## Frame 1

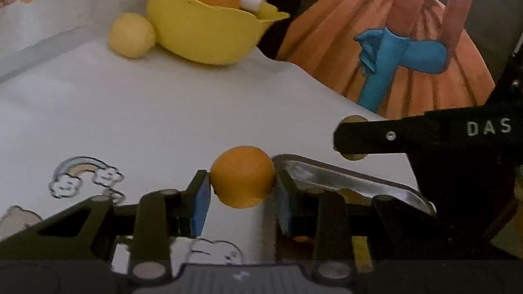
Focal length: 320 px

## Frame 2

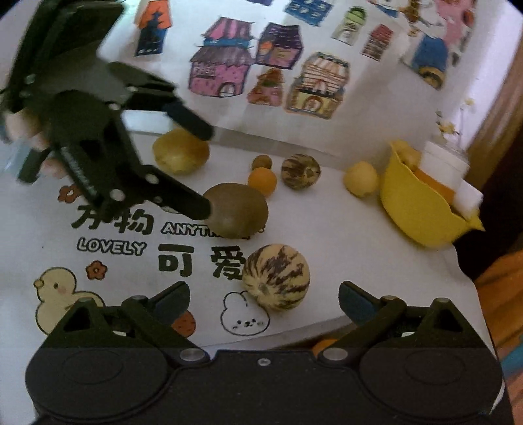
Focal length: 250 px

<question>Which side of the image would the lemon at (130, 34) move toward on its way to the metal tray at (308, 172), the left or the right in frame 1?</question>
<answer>Right</answer>
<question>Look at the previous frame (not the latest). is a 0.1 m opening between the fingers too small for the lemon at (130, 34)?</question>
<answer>No</answer>
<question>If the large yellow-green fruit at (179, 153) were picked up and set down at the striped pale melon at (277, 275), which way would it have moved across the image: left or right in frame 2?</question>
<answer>Right</answer>
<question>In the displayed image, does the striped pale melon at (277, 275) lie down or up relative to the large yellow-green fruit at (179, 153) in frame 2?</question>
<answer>Down</answer>
